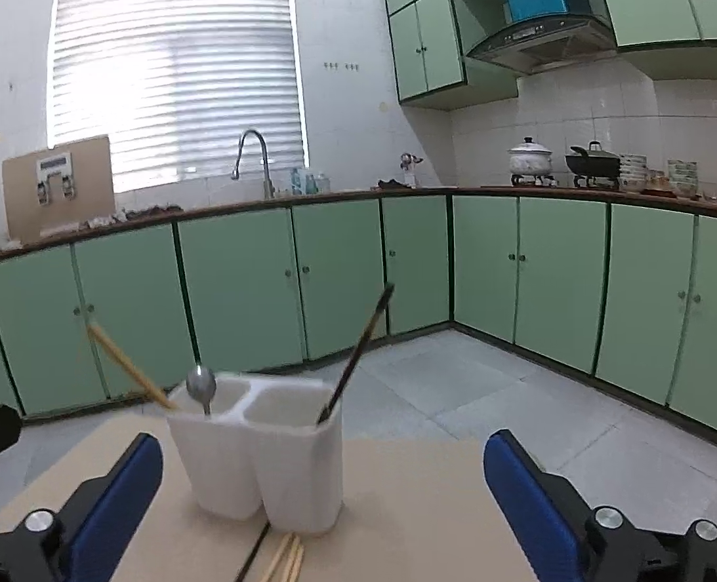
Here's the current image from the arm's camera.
the faucet near (267,183) vs the surface at (355,389) farther: The faucet near (267,183).
the surface at (357,414) distance from lens: 1.42 meters.
the surface at (113,254) vs the surface at (480,474) farther: The surface at (113,254).
